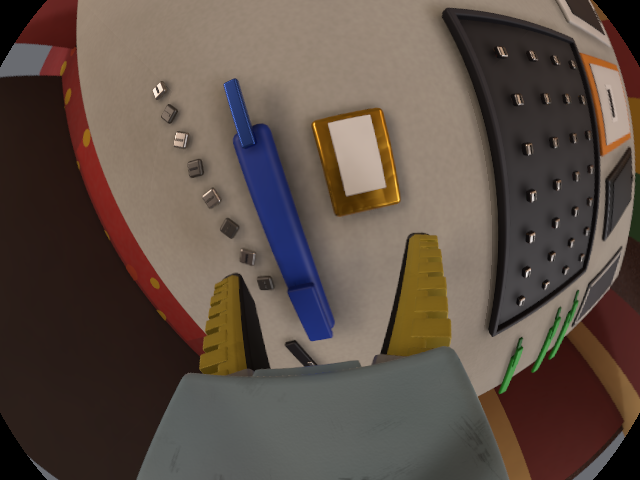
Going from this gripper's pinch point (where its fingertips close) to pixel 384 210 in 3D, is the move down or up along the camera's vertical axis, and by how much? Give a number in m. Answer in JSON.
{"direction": "up", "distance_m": 0.044}

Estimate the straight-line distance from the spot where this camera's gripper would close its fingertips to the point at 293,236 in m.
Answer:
0.035

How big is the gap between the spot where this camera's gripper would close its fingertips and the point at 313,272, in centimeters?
2.8

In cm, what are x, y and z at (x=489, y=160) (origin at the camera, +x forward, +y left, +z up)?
(13.5, -14.0, 6.6)

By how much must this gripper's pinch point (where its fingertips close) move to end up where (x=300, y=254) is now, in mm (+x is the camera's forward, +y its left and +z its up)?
(18, 17, 11)

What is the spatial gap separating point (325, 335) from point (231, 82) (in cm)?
20.6

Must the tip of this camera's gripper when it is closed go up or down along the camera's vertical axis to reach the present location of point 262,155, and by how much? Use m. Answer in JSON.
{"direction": "up", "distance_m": 0.076}

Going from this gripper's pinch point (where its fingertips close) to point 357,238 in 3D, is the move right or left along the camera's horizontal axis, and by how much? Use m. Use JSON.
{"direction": "right", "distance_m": 0.026}

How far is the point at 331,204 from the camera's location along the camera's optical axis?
0.157m

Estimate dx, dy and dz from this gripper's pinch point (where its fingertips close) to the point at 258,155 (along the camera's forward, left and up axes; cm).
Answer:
(-0.8, 4.3, 7.6)

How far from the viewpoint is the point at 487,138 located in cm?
12.8

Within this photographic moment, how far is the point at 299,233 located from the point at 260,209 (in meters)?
0.032

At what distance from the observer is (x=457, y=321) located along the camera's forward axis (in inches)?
7.86

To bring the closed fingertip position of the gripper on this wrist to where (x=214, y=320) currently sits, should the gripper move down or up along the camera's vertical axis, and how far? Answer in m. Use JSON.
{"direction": "down", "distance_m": 0.017}

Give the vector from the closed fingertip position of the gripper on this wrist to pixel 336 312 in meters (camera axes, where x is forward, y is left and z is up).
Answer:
(0.057, -0.012, -0.046)

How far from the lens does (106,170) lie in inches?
5.76

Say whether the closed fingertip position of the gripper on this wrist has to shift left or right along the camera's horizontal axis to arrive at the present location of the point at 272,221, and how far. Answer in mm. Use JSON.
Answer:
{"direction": "left", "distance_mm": 36}

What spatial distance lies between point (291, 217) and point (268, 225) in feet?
0.057

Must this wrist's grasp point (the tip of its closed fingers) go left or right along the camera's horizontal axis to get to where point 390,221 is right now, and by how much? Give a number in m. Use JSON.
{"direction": "right", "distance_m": 0.050}

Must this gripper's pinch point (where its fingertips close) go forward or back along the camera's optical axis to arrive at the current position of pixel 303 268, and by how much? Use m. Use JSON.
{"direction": "forward", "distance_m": 0.022}
